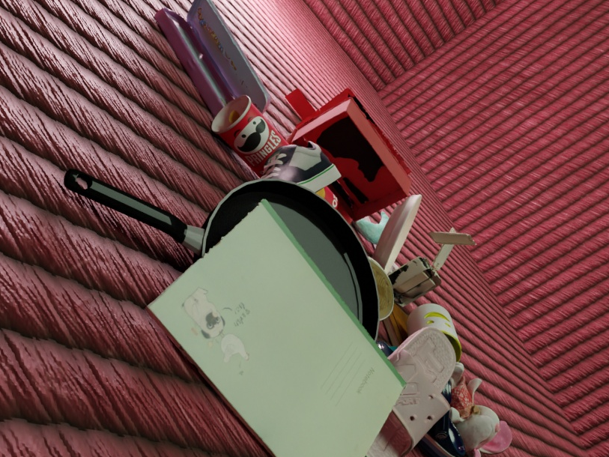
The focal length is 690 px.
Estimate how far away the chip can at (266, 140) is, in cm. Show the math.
Opposite edges: (238, 96), (337, 208)
Physical span parallel to the image plane ~ 22.3 cm
Apparent span = sqrt((337 - 238)**2 + (208 - 96)**2) = 149 px
Distance from the camera = focal length * physical span / apparent span = 690 * 22.3 / 149 = 103.3 cm
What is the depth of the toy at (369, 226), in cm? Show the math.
Opposite edges: (384, 211), (362, 236)
Physical span parallel to the image plane ~ 6.8 cm
Apparent span = sqrt((384 - 362)**2 + (236 - 211)**2) = 33 px
Distance from the camera = focal length * physical span / apparent span = 690 * 6.8 / 33 = 142.2 cm
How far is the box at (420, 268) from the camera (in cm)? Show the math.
Opposite edges: (467, 233), (397, 304)
Physical span parallel to the image plane ~ 18.9 cm
Apparent span = sqrt((467 - 397)**2 + (304 - 233)**2) = 100 px
Distance from the camera = focal length * physical span / apparent span = 690 * 18.9 / 100 = 130.4 cm
